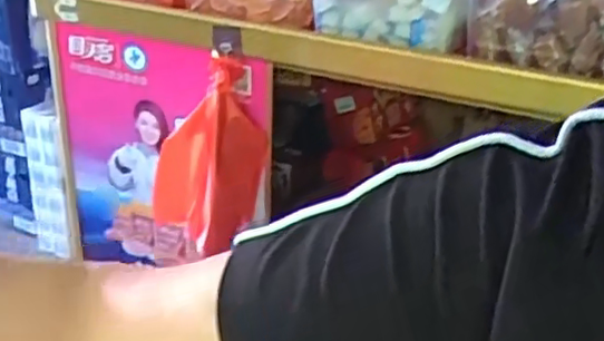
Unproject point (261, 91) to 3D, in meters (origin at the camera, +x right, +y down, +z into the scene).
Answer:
(-0.084, -0.163, 1.466)

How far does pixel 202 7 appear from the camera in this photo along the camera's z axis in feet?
5.007

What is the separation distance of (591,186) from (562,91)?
43.75 inches

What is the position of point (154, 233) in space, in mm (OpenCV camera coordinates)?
(-373, 159, 1786)

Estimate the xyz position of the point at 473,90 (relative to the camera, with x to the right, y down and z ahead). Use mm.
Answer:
(296, -138, 1216)

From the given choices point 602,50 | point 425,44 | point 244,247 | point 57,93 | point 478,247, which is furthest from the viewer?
point 57,93

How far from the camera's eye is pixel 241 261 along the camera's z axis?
0.871ft

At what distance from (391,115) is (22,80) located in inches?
44.14

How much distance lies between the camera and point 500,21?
1.255 m

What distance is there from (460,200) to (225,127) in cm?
126.8

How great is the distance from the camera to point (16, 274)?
0.302 m

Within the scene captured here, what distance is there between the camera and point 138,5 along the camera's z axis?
5.016 feet

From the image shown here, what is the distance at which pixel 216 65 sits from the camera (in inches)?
55.34

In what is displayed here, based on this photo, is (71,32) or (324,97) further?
(324,97)

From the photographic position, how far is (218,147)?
1.464 meters

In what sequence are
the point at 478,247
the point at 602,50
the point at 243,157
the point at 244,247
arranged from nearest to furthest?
the point at 478,247 < the point at 244,247 < the point at 602,50 < the point at 243,157

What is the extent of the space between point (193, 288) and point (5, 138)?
187.7cm

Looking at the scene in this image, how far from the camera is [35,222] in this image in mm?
2012

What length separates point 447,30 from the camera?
4.234ft

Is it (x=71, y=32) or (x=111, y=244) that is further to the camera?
(x=111, y=244)

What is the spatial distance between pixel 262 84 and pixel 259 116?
0.071 meters

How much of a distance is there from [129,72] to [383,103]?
97.9 cm

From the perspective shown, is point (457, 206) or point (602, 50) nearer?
point (457, 206)
